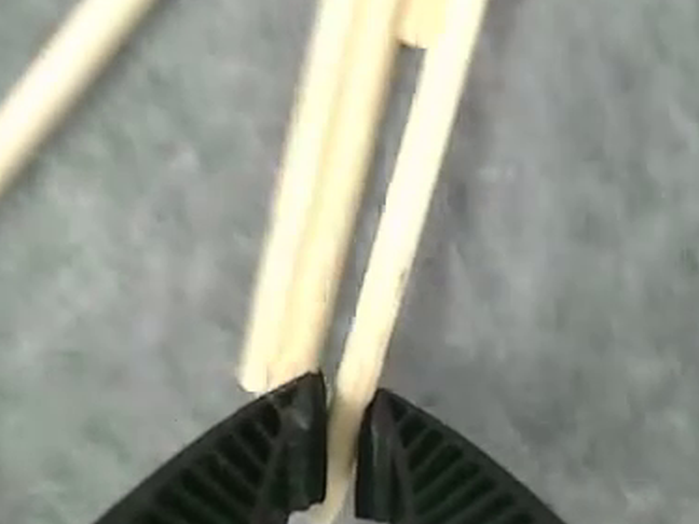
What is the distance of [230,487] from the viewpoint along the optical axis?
104mm

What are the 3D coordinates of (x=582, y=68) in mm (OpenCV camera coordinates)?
(36, -30, 128)

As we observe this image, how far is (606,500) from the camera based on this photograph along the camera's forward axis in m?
0.157

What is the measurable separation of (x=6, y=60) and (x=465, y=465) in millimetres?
81

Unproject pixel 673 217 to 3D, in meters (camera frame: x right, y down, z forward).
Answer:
(0.055, -0.008, 0.139)

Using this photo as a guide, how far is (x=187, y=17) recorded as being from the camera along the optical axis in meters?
0.118

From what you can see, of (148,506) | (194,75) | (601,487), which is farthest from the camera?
(601,487)

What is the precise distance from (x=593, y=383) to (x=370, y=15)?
75 mm

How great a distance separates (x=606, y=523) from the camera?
15.8 cm

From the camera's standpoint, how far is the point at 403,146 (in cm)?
12.7

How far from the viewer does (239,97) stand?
122 millimetres

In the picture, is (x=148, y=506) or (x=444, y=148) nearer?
(x=148, y=506)

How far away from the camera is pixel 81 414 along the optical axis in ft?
0.442

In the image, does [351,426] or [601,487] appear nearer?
[351,426]

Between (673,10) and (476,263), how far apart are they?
50mm

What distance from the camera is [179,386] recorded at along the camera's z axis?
13.6 cm

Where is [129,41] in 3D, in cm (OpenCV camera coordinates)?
(-3.0, -3.0, 11.8)

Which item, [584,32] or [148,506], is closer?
[148,506]

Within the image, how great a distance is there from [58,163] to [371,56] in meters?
0.047

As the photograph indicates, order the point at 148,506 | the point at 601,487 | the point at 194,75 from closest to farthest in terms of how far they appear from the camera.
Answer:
the point at 148,506
the point at 194,75
the point at 601,487

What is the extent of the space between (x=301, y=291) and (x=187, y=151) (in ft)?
0.090

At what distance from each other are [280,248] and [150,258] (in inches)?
0.76

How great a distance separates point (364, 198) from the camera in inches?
5.10
